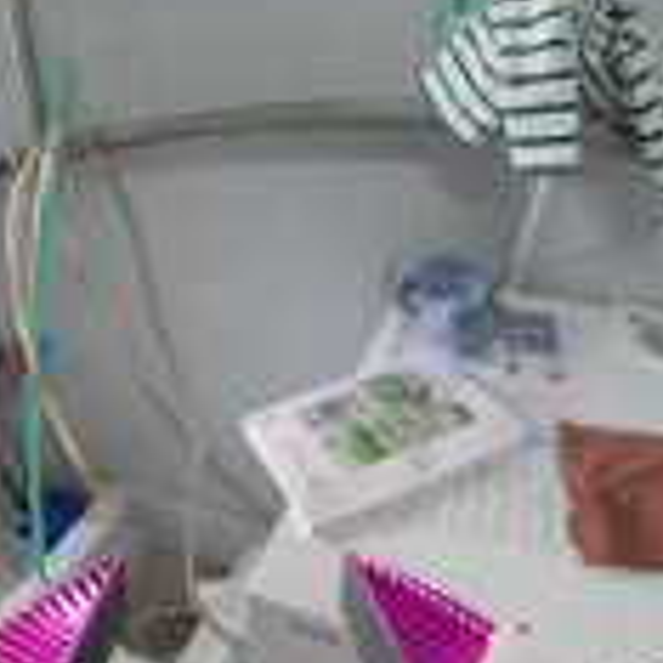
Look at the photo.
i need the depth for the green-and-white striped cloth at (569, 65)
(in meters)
Its depth is about 0.424 meters.

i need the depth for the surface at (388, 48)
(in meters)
Its depth is about 0.675 meters.

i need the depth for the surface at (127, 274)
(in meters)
Its depth is about 1.010 meters.

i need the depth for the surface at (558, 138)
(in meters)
Its depth is about 0.462 meters.

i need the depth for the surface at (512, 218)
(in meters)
Its depth is about 0.729 meters.

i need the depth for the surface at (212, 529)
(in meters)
Its depth is about 1.267 meters.

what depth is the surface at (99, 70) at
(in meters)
It's 0.811 meters away.

